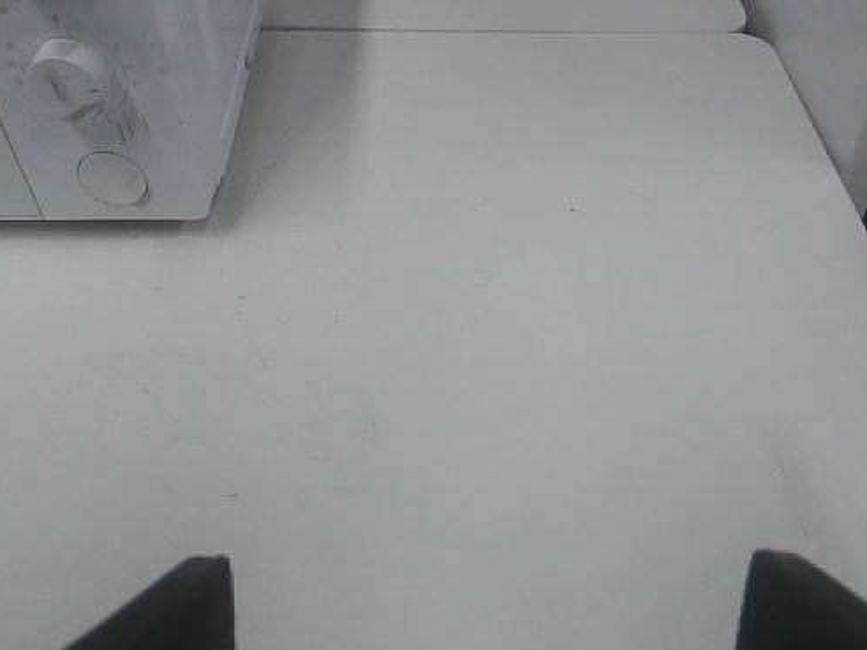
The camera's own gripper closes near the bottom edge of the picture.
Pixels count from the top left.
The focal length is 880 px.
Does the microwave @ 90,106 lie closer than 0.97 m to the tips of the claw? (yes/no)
yes
